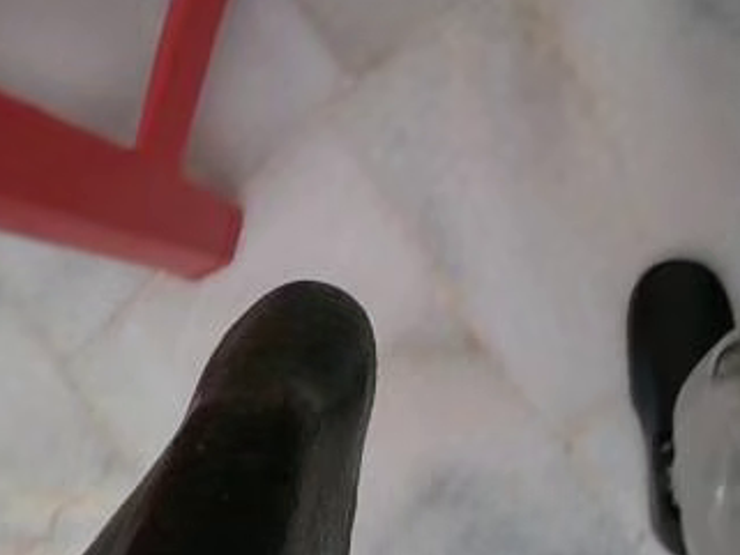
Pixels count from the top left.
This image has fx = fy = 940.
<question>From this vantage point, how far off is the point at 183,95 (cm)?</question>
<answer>57.0 centimeters</answer>
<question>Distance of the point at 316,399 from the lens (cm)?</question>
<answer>7.9 centimeters</answer>
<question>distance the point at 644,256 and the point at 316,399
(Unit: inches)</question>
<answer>22.2 inches</answer>
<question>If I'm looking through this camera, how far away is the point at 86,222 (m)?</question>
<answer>0.525 meters</answer>
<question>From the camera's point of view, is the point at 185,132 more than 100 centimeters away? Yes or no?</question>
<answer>no</answer>
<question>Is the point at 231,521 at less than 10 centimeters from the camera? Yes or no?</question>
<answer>yes</answer>
